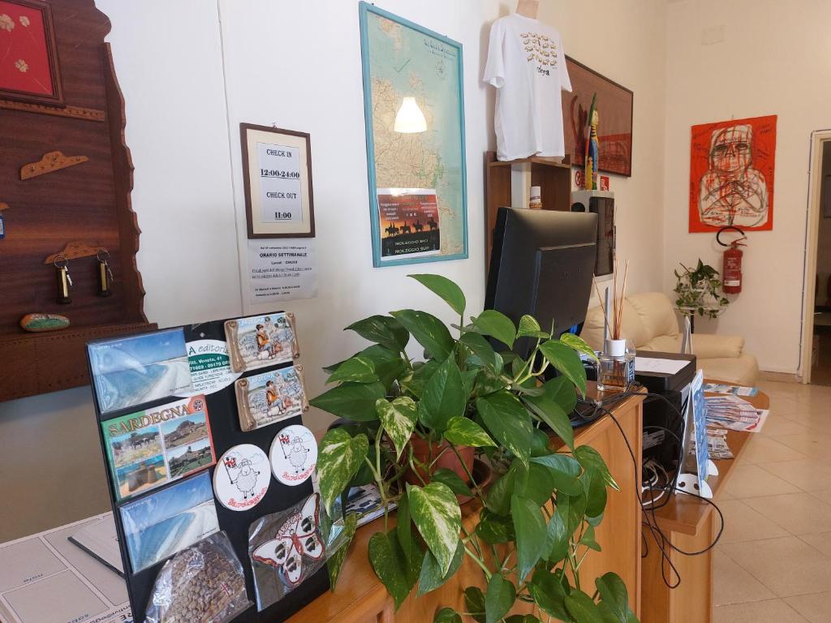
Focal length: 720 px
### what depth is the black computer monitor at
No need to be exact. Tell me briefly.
The depth of the black computer monitor is 1.6 meters.

